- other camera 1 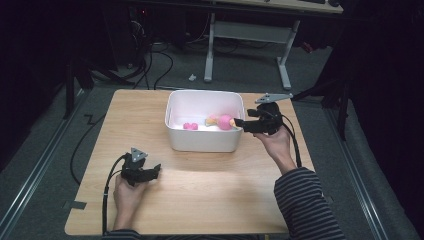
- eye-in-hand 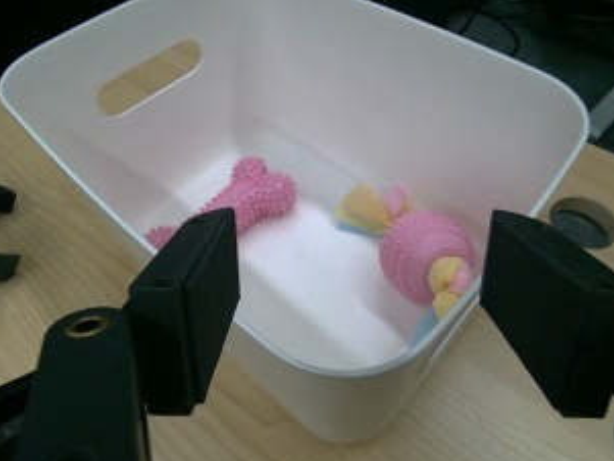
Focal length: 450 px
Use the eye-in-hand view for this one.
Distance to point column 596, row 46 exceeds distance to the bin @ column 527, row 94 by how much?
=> Around 1299 mm.
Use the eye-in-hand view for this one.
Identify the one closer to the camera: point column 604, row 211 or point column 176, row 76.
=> Point column 604, row 211.
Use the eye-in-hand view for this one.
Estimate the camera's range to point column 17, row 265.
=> Around 341 mm.
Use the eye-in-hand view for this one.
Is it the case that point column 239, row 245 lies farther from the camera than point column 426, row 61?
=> Yep.
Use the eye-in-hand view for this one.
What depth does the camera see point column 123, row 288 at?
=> Around 327 mm.
